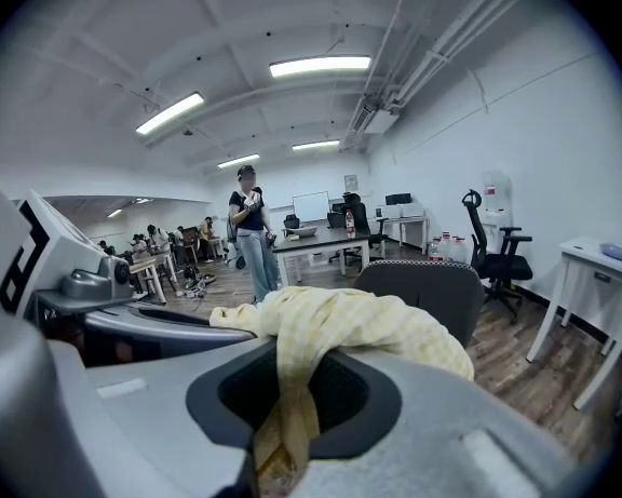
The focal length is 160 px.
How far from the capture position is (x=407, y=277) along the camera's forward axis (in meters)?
0.385

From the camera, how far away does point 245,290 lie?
2363mm

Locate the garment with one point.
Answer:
(328, 319)

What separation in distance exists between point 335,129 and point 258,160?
8.112ft

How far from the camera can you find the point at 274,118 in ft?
10.314

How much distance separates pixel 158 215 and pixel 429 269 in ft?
22.914

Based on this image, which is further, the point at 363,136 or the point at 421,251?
the point at 363,136

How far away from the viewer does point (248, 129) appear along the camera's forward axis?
10.913 ft

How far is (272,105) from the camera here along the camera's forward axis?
267.2cm

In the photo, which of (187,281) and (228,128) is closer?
(187,281)

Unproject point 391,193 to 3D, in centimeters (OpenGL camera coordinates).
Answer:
(208.2, 142.8, -393.3)

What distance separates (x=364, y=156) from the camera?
16.192ft

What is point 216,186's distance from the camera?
191.09 inches

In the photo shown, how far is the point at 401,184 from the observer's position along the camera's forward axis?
3.418m

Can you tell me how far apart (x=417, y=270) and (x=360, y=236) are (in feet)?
3.318

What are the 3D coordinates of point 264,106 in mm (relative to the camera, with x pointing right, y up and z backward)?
(-897, 2904, -2644)

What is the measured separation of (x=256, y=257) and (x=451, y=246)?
8.144 feet

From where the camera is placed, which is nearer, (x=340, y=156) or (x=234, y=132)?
(x=234, y=132)
